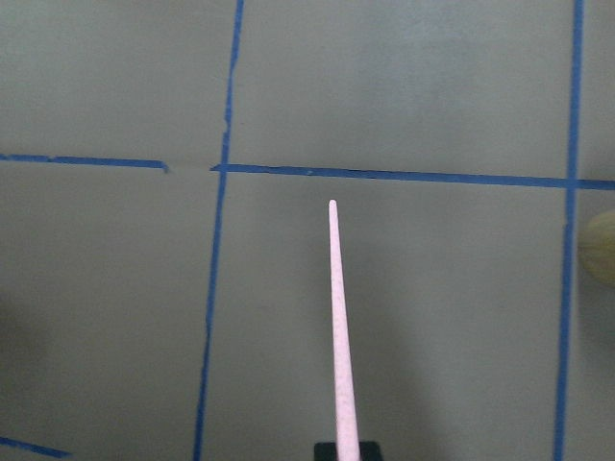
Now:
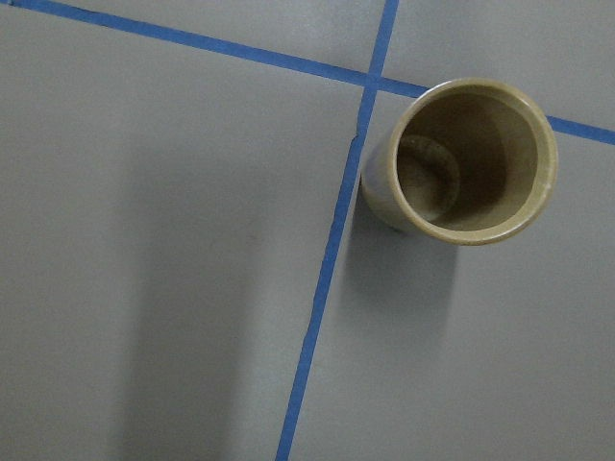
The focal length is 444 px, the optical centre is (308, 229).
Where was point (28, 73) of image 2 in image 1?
[326, 217]
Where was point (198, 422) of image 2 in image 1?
[482, 451]
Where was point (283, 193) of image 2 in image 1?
[519, 272]
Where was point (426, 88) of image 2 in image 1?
[614, 181]
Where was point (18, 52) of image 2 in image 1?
[318, 205]
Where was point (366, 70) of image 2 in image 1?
[565, 177]
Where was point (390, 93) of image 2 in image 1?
[587, 189]
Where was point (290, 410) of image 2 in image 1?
[554, 436]
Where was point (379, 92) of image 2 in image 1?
[578, 190]
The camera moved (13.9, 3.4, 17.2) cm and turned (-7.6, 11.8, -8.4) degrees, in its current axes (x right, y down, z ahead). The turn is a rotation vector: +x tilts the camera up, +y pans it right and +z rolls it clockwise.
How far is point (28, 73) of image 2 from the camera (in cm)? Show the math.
In image 1: (326, 217)
Lens distortion: small
With the camera's turn undone = (326, 217) rotated by (7.6, -11.8, 8.4) degrees = (240, 153)
Parallax in x = 240 - 28 = 212 px
Pixels from centre = 240 - 308 = -68 px
Depth = (focal length * move right - pixels from centre * move ahead) / parallax = (444 * 13.9 - (-68) * 17.2) / 212 = (6171.6 - (-1169.6)) / 212 = 7341.2 / 212 = 34.6 cm
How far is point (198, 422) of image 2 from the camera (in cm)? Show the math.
In image 1: (482, 451)
Lens distortion: small
With the camera's turn undone = (482, 451) rotated by (7.6, -11.8, 8.4) degrees = (351, 387)
Parallax in x = 351 - 198 = 153 px
Pixels from centre = 351 - 308 = 43 px
Depth = (focal length * move right - pixels from centre * move ahead) / parallax = (444 * 13.9 - 43 * 17.2) / 153 = (6171.6 - 739.6) / 153 = 5432 / 153 = 35.5 cm
